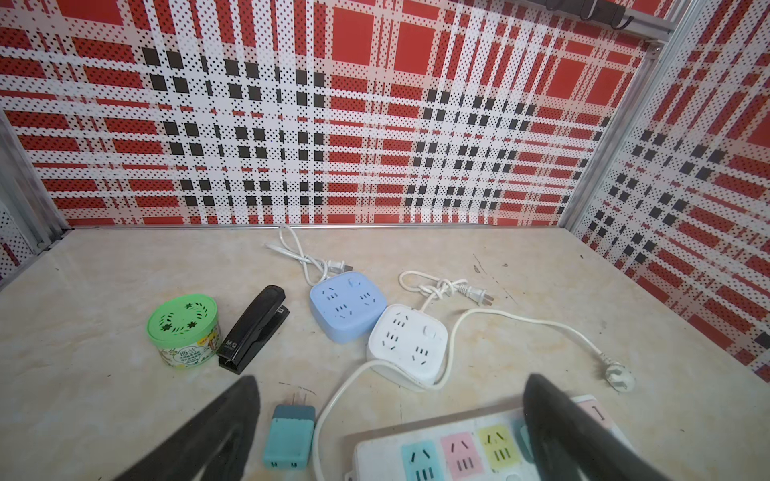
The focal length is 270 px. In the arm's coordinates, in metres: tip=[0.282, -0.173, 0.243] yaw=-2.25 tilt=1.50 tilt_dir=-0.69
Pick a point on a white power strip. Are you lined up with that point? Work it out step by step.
White power strip: at (482, 448)
Where the gripper would land if it went straight down: below the image
Gap right in the image ≈ 0.125 m
Gap up in the image ≈ 0.076 m
Image right, in the arm's axes = (cos(yaw), sin(yaw)) = (cos(-2.25), sin(-2.25)) = (-0.628, -0.778)
Image up, in the arm's axes = (-sin(yaw), cos(yaw)) = (0.778, -0.628)
Move = gap right · image right + gap up · image up = 0.125 · (-0.628, -0.778) + 0.076 · (0.778, -0.628) = (-0.019, -0.145) m
Target = tip + move = (0.282, -0.173) + (-0.019, -0.145) = (0.263, -0.318) m
Distance to move = √((-0.019)² + (-0.145)²) = 0.146 m
Lined up (within 0.02 m)? 0.146 ≥ 0.02, so no
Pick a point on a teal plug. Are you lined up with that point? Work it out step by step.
Teal plug: at (290, 438)
Where the gripper would land if it went straight down: below the image
Gap right in the image ≈ -0.064 m
Gap up in the image ≈ 0.077 m
Image right, in the arm's axes = (cos(yaw), sin(yaw)) = (cos(-2.25), sin(-2.25)) = (-0.628, -0.778)
Image up, in the arm's axes = (-sin(yaw), cos(yaw)) = (0.778, -0.628)
Move = gap right · image right + gap up · image up = -0.064 · (-0.628, -0.778) + 0.077 · (0.778, -0.628) = (0.100, 0.001) m
Target = tip + move = (0.282, -0.173) + (0.100, 0.001) = (0.382, -0.172) m
Distance to move = √(0.100² + 0.001²) = 0.100 m
Lined up (within 0.02 m)? 0.100 ≥ 0.02, so no
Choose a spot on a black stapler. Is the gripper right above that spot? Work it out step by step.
Black stapler: at (260, 321)
Where the gripper would land if it went straight down: below the image
Gap right in the image ≈ -0.132 m
Gap up in the image ≈ 0.187 m
Image right, in the arm's axes = (cos(yaw), sin(yaw)) = (cos(-2.25), sin(-2.25)) = (-0.628, -0.778)
Image up, in the arm's axes = (-sin(yaw), cos(yaw)) = (0.778, -0.628)
Move = gap right · image right + gap up · image up = -0.132 · (-0.628, -0.778) + 0.187 · (0.778, -0.628) = (0.228, -0.015) m
Target = tip + move = (0.282, -0.173) + (0.228, -0.015) = (0.510, -0.188) m
Distance to move = √(0.228² + (-0.015)²) = 0.228 m
Lined up (within 0.02 m)? 0.228 ≥ 0.02, so no
